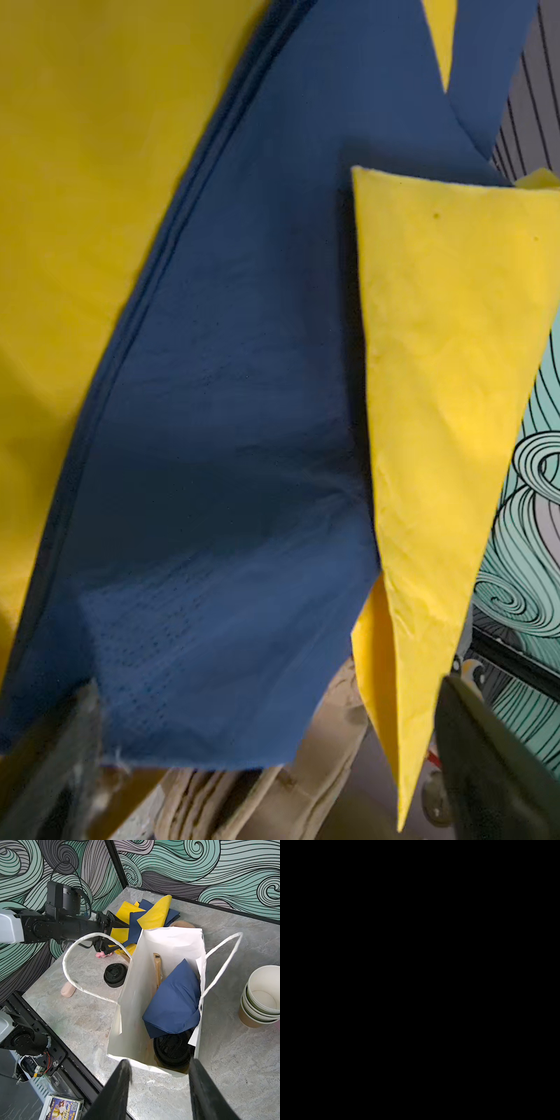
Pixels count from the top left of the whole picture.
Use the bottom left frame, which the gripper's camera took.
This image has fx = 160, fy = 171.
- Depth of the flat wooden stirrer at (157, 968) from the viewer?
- 36.6 cm.
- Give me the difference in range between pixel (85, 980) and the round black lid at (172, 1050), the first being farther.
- 35.3 cm.
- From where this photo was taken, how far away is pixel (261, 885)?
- 49.1 cm.
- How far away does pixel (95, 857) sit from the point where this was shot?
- 75.6 cm.
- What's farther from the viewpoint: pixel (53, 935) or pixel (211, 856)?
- Pixel (211, 856).
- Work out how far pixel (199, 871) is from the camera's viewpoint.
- 59.6 cm.
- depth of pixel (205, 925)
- 59.4 cm.
